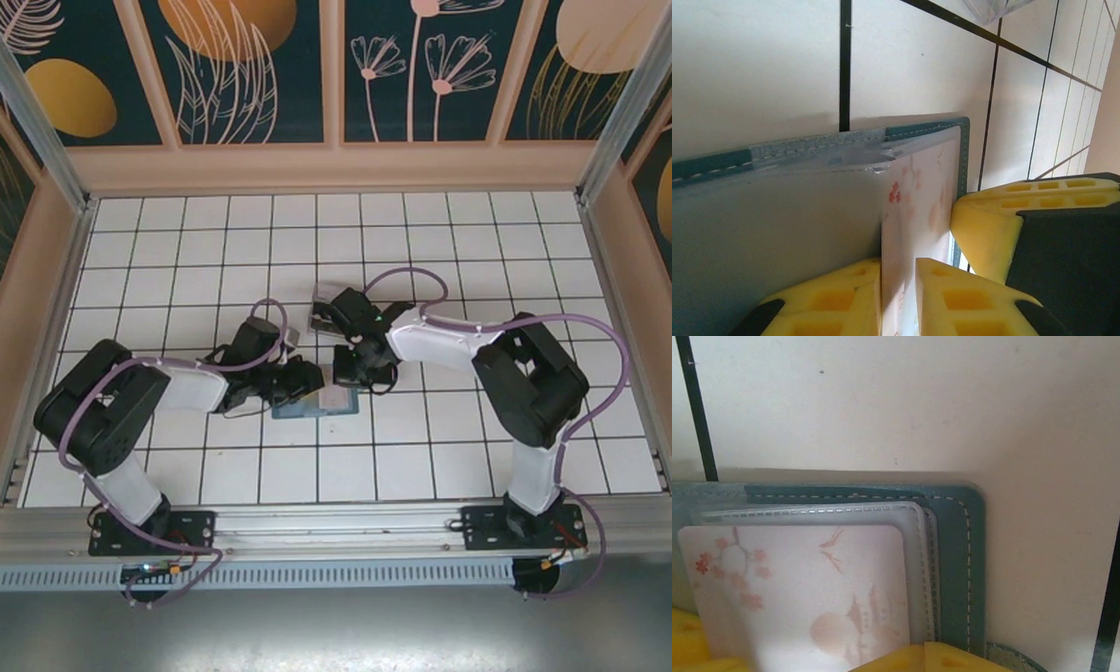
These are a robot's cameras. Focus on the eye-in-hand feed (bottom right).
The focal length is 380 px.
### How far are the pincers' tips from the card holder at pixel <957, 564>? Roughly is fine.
Approximately 3 cm.

